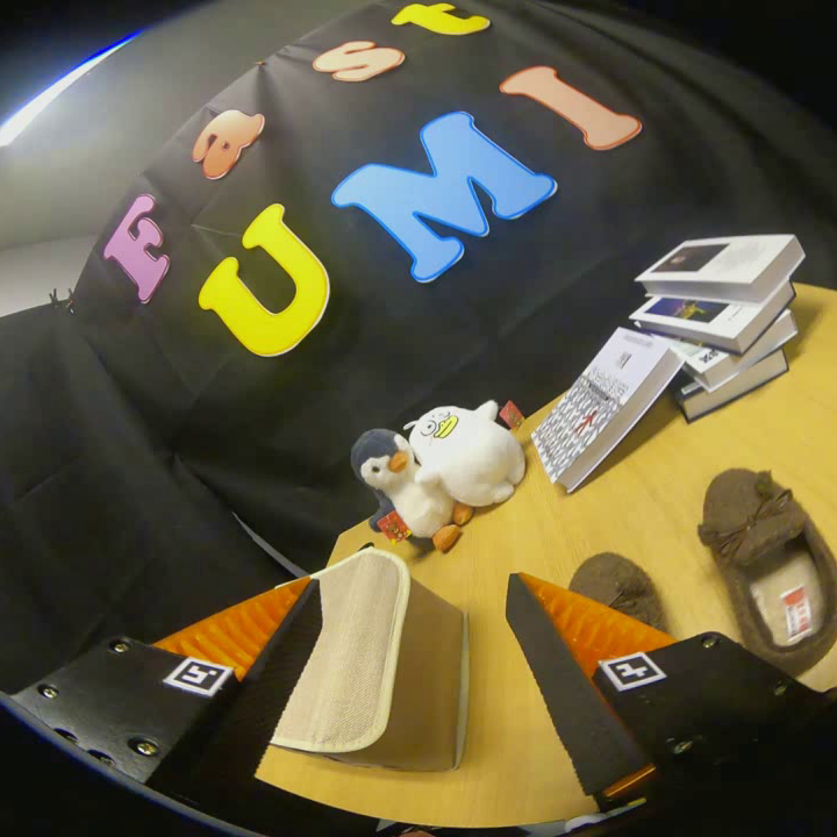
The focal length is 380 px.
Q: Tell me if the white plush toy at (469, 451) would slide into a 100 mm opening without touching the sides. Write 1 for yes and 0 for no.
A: 0
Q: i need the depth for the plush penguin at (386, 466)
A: roughly 578 mm
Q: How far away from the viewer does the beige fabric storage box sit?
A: roughly 273 mm
